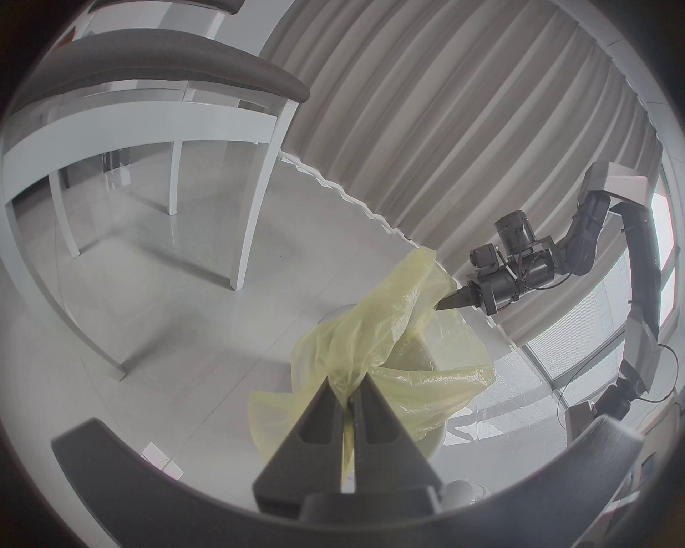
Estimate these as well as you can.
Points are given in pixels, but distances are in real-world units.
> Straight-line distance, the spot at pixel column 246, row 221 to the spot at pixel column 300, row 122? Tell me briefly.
About 55 inches.
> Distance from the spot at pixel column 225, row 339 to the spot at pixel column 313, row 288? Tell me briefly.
12 inches or so.
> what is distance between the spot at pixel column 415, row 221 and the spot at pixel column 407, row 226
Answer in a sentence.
That's roughly 3 inches.
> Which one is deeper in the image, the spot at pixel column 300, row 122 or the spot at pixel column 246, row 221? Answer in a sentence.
The spot at pixel column 300, row 122 is further.
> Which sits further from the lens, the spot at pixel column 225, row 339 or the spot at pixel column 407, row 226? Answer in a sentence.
The spot at pixel column 407, row 226 lies farther out.
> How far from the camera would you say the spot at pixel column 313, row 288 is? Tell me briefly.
22 inches.
